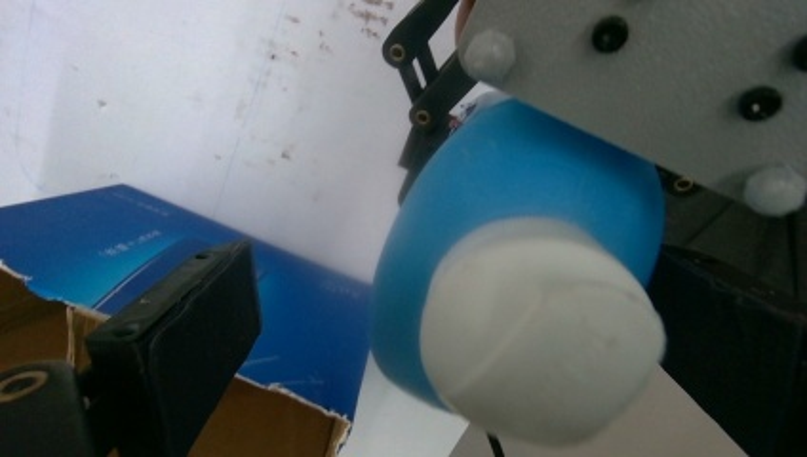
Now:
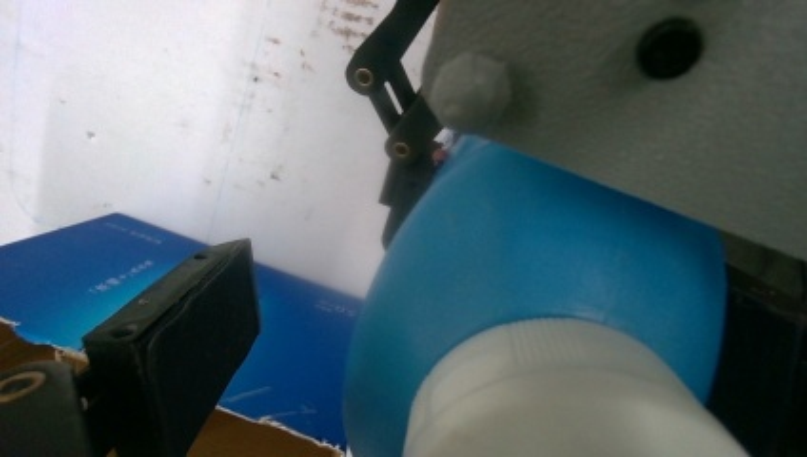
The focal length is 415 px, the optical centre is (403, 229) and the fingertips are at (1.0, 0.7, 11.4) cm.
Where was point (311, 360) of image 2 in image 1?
[317, 335]
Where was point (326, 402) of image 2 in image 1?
[332, 374]
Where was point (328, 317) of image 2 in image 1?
[332, 296]
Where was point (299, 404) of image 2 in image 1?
[307, 374]
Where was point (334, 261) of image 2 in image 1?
[338, 244]
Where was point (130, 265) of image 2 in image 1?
[138, 233]
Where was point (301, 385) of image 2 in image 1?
[309, 357]
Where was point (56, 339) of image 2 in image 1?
[67, 296]
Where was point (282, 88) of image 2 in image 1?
[299, 67]
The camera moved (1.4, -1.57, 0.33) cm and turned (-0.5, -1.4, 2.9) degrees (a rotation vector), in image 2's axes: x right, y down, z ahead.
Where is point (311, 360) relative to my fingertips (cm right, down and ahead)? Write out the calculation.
Match in image 1: (317, 335)
Lens distortion: small
Corrected for the turn = (317, 335) rotated by (0.5, 1.4, -2.9) degrees = (333, 335)
Disparity in y = 335 − 360 = -25 px
Pixels from centre = 335 − 229 = 106 px
Depth = (focal length × move down − pixels from centre × move ahead) ÷ disparity = (415 × (-1.57) − 106 × 0.33) ÷ (-25) = (-651.55 − 34.98) ÷ (-25) = -686.53 ÷ (-25) = 27.5 cm
Right of the camera ≈ -6.2 cm
Down from the camera ≈ 8.8 cm
From the fingertips = (right, down, depth) − fingertips = (-6.2, 8.8, 27.5) − (1.0, 0.7, 11.4) = (-7.2, 8.1, 16.1) cm
Between the fingers? no
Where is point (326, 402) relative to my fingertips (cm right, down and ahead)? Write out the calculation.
Match in image 1: (332, 374)
Lens distortion: small
Corrected for the turn = (332, 374) rotated by (0.5, 1.4, -2.9) degrees = (350, 373)
Disparity in y = 373 − 402 = -29 px
Pixels from centre = 373 − 229 = 144 px
Depth = (focal length × move down − pixels from centre × move ahead) ÷ disparity = (415 × (-1.57) − 144 × 0.33) ÷ (-29) = (-651.55 − 47.52) ÷ (-29) = -699.07 ÷ (-29) = 24.1 cm
Right of the camera = (x − centre x) × depth ÷ focal length = (326 − 403) × 24.1 ÷ 415 = -4.5 cm
Down from the camera = (y − centre y) × depth ÷ focal length = (402 − 229) × 24.1 ÷ 415 = 10.0 cm
From the fingertips = (right, down, depth) − fingertips = (-4.5, 10.0, 24.1) − (1.0, 0.7, 11.4) = (-5.5, 9.3, 12.7) cm
Between the fingers? no
